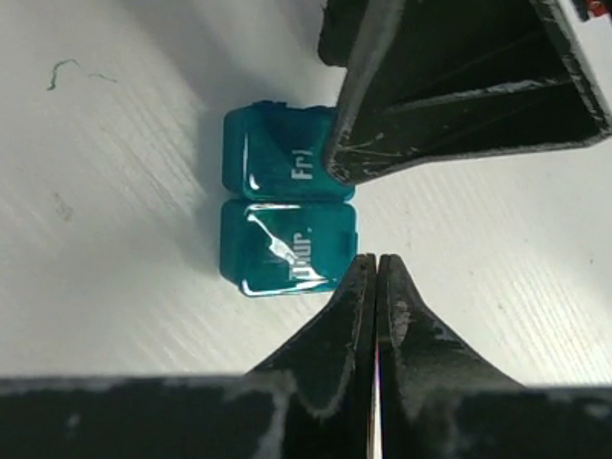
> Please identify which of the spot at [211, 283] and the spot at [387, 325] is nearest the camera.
the spot at [387, 325]
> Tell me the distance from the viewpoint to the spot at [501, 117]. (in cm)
14.7 cm
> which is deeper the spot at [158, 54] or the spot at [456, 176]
the spot at [456, 176]
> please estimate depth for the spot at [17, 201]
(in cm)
17.4 cm
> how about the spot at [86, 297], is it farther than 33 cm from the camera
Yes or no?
no
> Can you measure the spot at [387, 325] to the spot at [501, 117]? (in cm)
7.6 cm
